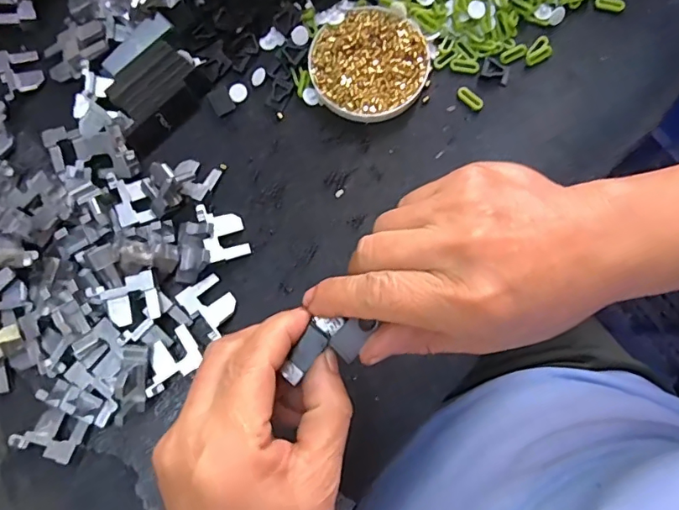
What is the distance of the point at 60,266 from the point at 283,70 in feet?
0.599

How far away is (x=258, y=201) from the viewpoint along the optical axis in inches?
12.26

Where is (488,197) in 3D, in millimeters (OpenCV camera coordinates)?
(58, -23, 193)

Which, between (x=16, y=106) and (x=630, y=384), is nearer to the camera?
(x=16, y=106)

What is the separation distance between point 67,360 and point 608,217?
0.960ft

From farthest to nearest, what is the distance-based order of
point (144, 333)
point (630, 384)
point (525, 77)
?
1. point (630, 384)
2. point (525, 77)
3. point (144, 333)

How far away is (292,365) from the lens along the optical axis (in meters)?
0.217

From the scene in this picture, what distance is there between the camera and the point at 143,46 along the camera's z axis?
0.322 meters

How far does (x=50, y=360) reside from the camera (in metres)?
0.291

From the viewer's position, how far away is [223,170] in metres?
0.316

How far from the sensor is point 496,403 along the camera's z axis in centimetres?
34.1

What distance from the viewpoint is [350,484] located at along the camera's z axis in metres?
0.287

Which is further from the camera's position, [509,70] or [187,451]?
[509,70]

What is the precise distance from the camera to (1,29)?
335 mm

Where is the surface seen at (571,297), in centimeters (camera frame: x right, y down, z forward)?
(8.8, 1.6, 18.9)

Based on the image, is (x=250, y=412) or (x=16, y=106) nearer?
(x=250, y=412)

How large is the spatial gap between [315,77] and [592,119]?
0.596ft

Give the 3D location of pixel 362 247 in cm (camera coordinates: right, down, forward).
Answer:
(0.9, -0.3, 20.2)

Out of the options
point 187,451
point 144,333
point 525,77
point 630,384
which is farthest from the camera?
point 630,384

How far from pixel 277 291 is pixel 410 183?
0.107 m

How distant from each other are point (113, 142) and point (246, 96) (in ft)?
0.285

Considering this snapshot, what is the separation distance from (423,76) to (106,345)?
0.827ft

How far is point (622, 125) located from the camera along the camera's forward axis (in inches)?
12.36
